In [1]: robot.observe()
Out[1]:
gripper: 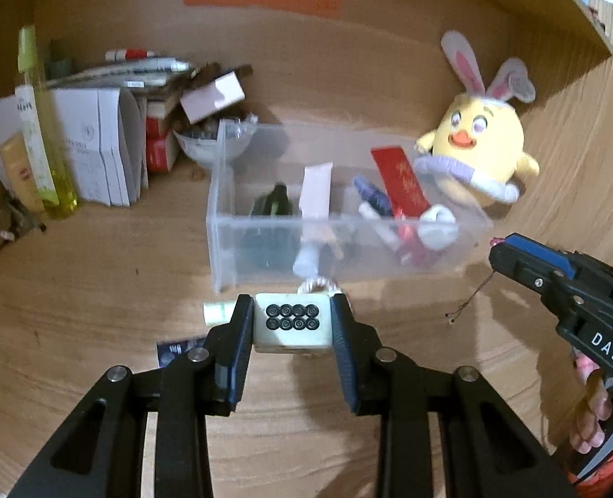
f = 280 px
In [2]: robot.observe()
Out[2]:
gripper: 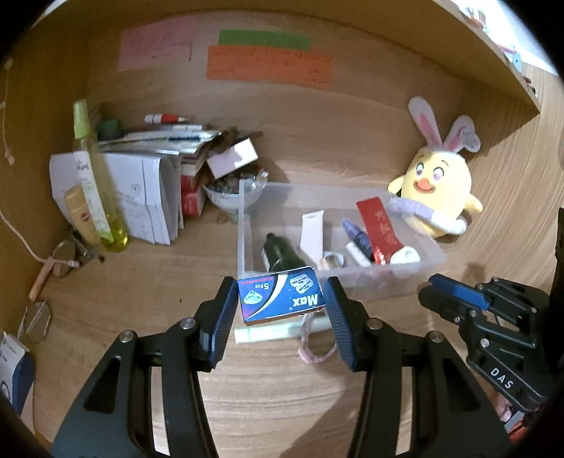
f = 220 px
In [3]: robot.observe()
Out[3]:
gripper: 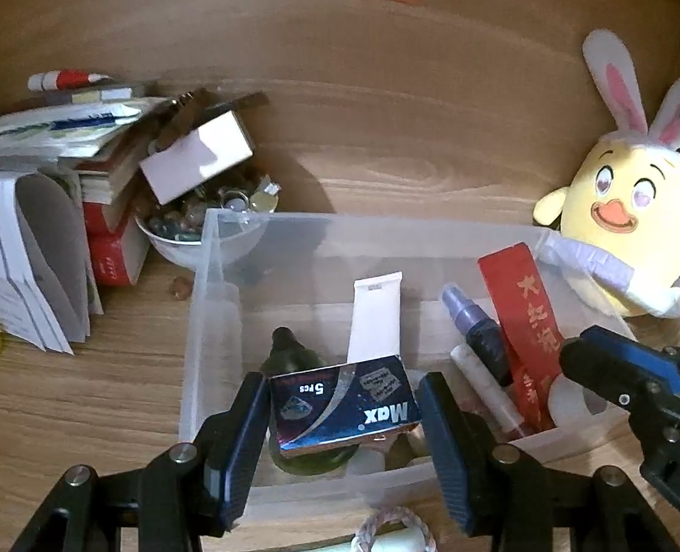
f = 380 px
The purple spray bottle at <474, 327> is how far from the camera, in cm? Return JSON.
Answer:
{"estimate_cm": 24.5}
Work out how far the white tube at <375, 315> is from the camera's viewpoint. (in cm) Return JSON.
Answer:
{"estimate_cm": 23.2}
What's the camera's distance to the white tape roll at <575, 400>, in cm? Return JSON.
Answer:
{"estimate_cm": 16.9}
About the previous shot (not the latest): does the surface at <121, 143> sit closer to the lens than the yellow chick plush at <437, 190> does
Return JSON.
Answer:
{"estimate": true}
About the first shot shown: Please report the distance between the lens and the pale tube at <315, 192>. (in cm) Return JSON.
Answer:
{"estimate_cm": 28.4}
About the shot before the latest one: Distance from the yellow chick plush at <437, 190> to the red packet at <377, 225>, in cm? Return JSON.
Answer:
{"estimate_cm": 15.6}
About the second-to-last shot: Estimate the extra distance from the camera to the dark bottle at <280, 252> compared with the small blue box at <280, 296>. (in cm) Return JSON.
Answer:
{"estimate_cm": 12.1}
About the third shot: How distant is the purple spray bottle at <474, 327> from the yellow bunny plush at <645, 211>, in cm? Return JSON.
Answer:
{"estimate_cm": 19.0}
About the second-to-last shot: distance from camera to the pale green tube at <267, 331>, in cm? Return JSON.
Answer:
{"estimate_cm": 19.8}
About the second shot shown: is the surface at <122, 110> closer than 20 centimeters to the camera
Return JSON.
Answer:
{"estimate": false}
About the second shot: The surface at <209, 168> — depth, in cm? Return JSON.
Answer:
{"estimate_cm": 31.8}
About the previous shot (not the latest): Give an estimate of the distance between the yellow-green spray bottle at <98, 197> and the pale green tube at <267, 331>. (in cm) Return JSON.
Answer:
{"estimate_cm": 25.9}
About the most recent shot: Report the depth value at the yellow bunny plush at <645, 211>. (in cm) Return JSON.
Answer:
{"estimate_cm": 23.6}
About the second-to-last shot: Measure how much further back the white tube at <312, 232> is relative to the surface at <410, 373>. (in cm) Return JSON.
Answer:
{"estimate_cm": 12.7}
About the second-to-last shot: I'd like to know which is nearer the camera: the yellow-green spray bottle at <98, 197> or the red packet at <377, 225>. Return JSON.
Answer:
{"estimate": "yellow-green spray bottle"}
